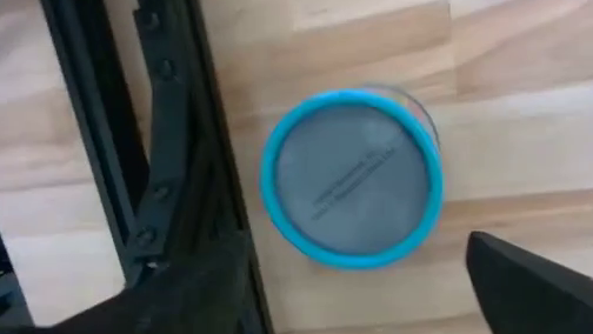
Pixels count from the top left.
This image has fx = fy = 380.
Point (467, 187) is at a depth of 17 centimetres.
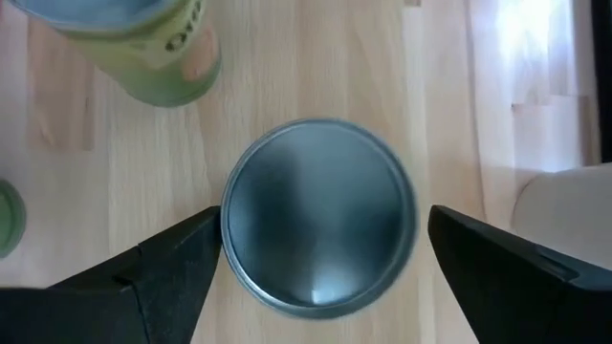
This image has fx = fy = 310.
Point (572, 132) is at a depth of 30 centimetres.
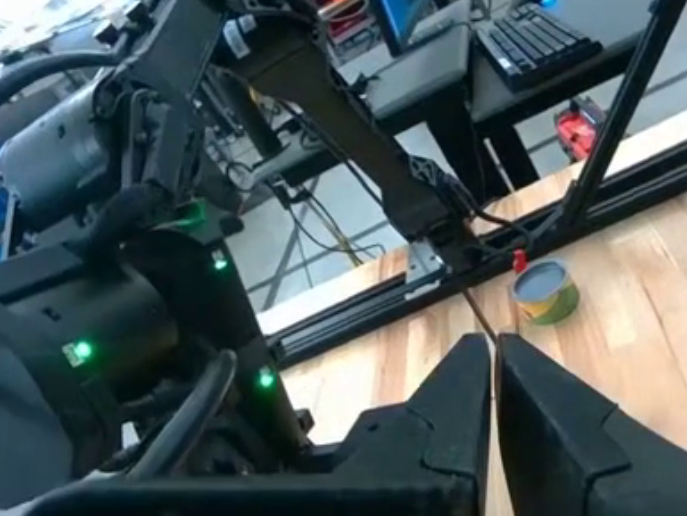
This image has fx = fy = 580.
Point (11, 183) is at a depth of 28 centimetres.
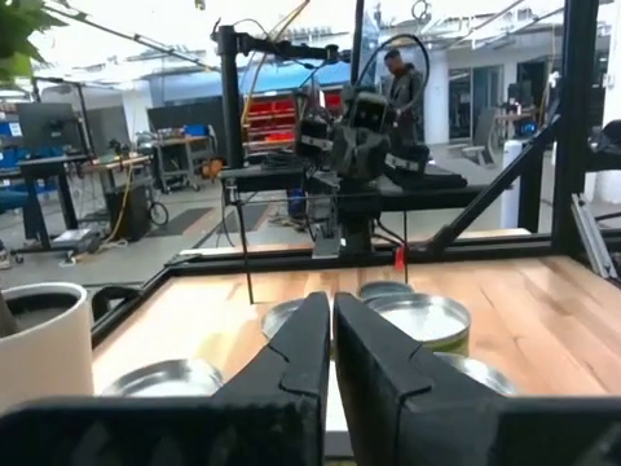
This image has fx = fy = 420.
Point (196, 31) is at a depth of 509 centimetres.
